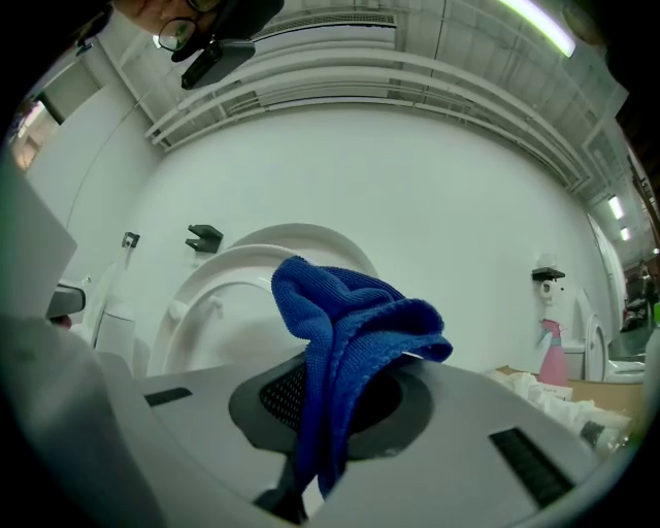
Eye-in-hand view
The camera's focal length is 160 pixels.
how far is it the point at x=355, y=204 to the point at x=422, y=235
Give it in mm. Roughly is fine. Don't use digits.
Three hundred twenty-three millimetres.
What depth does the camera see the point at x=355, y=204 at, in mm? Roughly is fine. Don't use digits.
Six hundred seventy-two millimetres.
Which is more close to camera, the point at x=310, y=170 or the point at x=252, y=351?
The point at x=252, y=351.
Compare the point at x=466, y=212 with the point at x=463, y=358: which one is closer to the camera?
The point at x=463, y=358.
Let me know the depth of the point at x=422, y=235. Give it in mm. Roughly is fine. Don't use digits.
Five hundred ninety-eight millimetres.
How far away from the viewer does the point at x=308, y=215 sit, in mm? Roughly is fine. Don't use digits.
Six hundred sixty-six millimetres.
